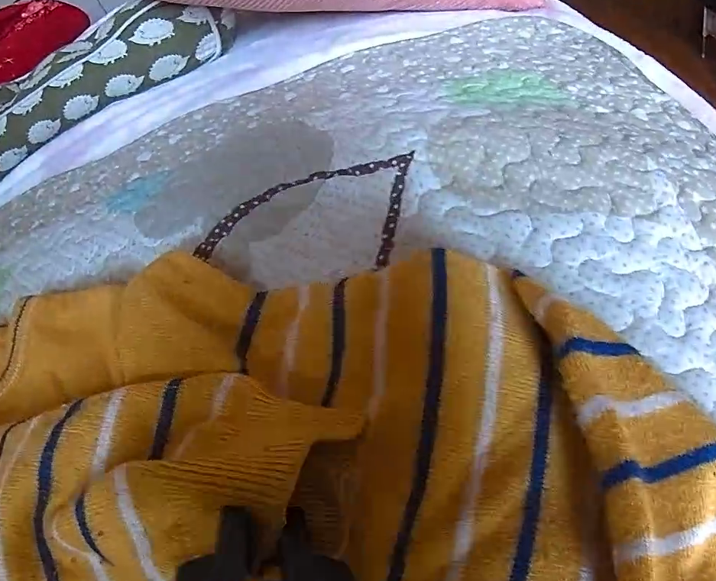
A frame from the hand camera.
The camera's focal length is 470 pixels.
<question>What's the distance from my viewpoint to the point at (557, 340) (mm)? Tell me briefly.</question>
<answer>The point at (557, 340) sits about 141 mm away.</answer>
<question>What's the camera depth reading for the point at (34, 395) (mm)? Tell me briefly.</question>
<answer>Close to 194 mm.</answer>
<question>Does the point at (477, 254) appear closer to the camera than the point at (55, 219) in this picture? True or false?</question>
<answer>true</answer>
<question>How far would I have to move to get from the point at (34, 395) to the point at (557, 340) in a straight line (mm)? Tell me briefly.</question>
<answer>roughly 237 mm</answer>
